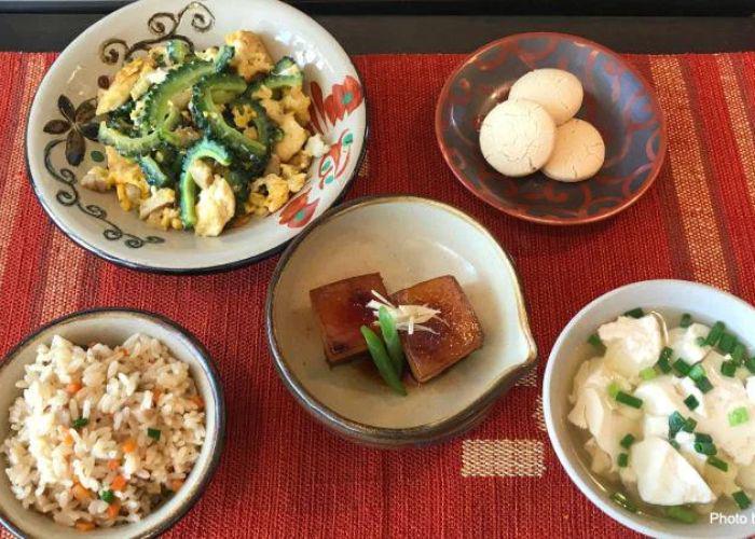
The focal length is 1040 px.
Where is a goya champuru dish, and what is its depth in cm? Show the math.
Pixel: (205, 134)
Edge pixels: (82, 179), (309, 112)
Apparent span = √((309 - 82)² + (179 - 112)²) = 237 px
True span ≈ 14.1 cm
Depth = focal length · true span / apparent span = 1040 · 14.1 / 237 = 61.9 cm
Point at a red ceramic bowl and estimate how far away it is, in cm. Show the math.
Pixel: (599, 108)
Edge pixels: (439, 101), (663, 153)
Apparent span = √((663 - 439)² + (153 - 101)²) = 230 px
True span ≈ 14.4 cm
Depth = focal length · true span / apparent span = 1040 · 14.4 / 230 = 65.1 cm
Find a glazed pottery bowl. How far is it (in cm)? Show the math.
Pixel: (400, 265)
Edge pixels: (277, 267), (525, 371)
Apparent span = √((525 - 277)² + (371 - 267)²) = 269 px
True span ≈ 14.8 cm
Depth = focal length · true span / apparent span = 1040 · 14.8 / 269 = 57.2 cm
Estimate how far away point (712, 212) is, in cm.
64.3
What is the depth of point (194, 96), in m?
0.613
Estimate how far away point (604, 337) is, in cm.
56.3
